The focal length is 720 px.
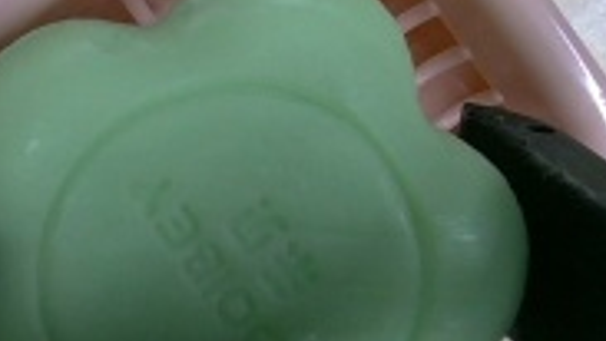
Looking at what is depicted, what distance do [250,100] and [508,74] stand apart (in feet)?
0.19

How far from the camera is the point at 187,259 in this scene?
0.07 metres

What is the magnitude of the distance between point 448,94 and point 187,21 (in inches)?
2.52

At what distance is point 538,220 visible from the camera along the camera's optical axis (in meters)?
0.09

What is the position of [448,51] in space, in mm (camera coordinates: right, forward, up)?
(23, 122, 20)

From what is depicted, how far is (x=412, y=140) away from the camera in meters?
0.08

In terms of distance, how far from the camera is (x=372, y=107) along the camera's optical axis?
0.08 meters

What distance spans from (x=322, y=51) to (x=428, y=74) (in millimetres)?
54

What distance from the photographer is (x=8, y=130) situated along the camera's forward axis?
69mm

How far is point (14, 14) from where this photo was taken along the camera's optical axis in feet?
0.31

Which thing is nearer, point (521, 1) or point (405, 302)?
point (405, 302)

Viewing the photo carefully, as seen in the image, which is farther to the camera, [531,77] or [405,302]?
[531,77]

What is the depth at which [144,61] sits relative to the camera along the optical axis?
2.80 inches

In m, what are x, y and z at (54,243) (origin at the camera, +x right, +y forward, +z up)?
(-0.025, 0.070, -0.007)

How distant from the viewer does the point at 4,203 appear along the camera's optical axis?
2.73 inches

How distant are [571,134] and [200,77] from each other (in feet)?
0.20
